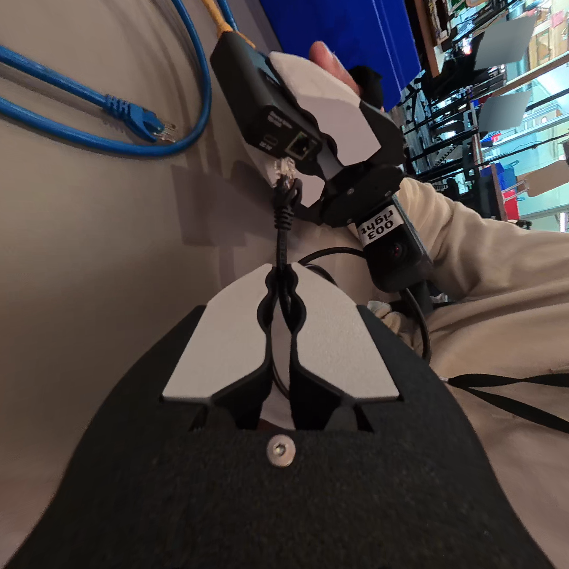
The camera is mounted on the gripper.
Along the optical axis, the small black switch at column 259, row 102 lies beyond pixel column 402, row 362 by 36 mm.
Along the optical axis, the blue bin at column 338, row 40 lies beyond the grey table at column 93, row 245 by 124 mm.
Along the optical axis, pixel column 370, row 60 lies beyond pixel column 51, row 121 by 131 mm.
Along the optical axis, pixel column 453, row 104 lies beyond pixel column 450, row 347 by 3095 mm.
